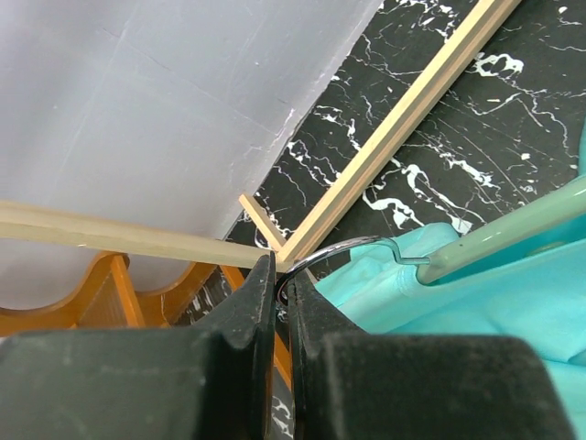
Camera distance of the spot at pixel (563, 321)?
27 cm
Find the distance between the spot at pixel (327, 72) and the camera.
48 cm
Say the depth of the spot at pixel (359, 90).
44 cm
